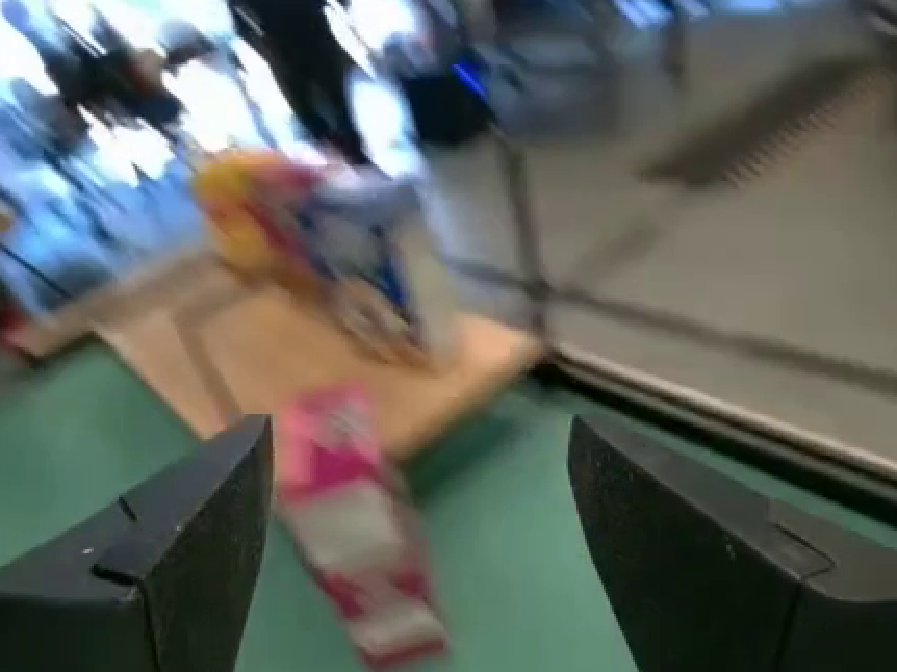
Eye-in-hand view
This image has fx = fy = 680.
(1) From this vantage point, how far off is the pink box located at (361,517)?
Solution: ~266 millimetres.
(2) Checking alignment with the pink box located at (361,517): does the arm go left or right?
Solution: Left.
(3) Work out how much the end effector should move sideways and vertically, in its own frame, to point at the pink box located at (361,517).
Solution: Left: 17 millimetres, down: 102 millimetres.
